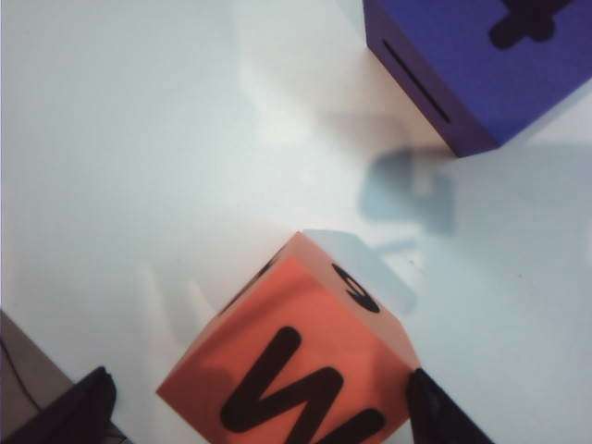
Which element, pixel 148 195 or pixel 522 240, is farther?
pixel 148 195

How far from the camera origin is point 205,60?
154 millimetres

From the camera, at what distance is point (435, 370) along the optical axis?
15.2 centimetres

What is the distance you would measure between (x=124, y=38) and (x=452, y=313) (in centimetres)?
15.7

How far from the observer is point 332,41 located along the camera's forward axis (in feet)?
0.477

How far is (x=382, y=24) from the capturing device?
10.6 centimetres

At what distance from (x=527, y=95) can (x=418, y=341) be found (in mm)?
94

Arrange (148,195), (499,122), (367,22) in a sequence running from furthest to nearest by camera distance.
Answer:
(148,195) > (367,22) > (499,122)

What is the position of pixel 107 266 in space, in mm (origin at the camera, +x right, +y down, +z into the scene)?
(-78, 19, 171)

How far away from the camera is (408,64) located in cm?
11.2

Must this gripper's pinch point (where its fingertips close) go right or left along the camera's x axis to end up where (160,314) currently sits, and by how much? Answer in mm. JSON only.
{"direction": "left", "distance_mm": 48}

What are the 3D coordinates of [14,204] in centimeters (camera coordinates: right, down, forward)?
(-11.9, -0.7, 17.6)

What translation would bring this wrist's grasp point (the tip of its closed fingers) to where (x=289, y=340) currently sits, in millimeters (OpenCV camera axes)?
(6, -9, 4)

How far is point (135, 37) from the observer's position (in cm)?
15.8

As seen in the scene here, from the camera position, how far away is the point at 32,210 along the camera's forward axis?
0.174 metres

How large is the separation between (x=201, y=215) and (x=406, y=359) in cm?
9.5

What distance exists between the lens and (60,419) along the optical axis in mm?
77

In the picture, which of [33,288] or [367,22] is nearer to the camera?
[367,22]

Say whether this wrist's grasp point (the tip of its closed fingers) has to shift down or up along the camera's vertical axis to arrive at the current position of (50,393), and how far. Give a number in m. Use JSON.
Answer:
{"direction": "down", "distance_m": 0.038}

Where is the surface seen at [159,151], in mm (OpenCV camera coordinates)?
(-54, -27, 161)

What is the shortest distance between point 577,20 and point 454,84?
0.090 ft

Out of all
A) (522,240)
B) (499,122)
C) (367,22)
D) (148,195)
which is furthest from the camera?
(148,195)

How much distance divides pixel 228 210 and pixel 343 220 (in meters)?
0.044

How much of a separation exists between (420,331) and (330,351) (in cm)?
6.5

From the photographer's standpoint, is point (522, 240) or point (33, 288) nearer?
point (522, 240)

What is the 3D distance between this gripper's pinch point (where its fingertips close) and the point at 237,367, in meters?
0.008

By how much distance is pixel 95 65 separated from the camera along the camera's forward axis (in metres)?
0.162
